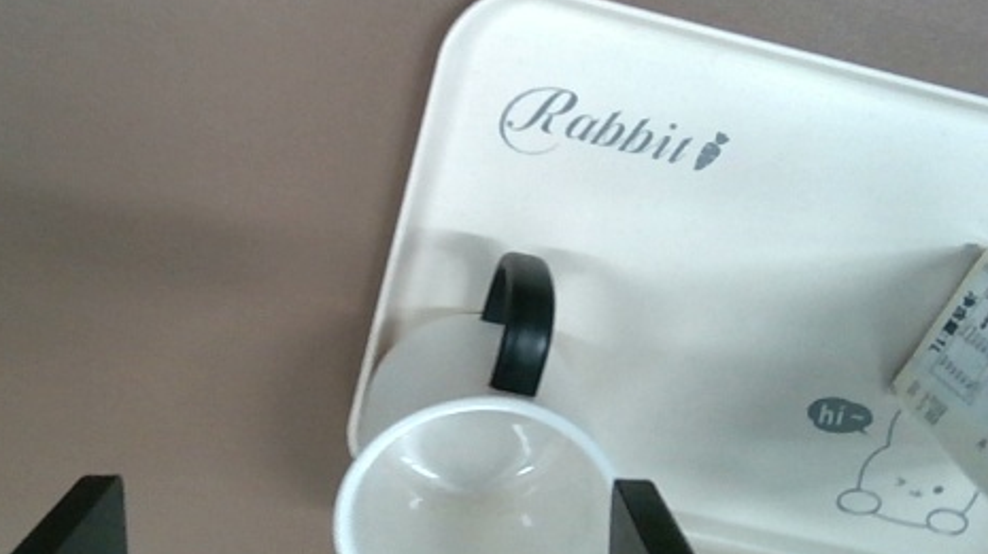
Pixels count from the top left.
Prompt: Right or left: which direction should I push the tray seen at (755, 215) to widen its gap from the photo's centre line?
Response: Right.

Prompt: If the camera pans steadily, which direction, right or left, keeps the tray seen at (755, 215) in view the longest?
Response: Right.

Prompt: If a level laser beam moves upward across the image from its bottom, which of the black handle or the cup does it cross first?
Response: The cup.

Prompt: If the gripper visits the black handle and then comes home, is the outward part of the trip rightward as seen from the wrist camera?
Response: Yes.

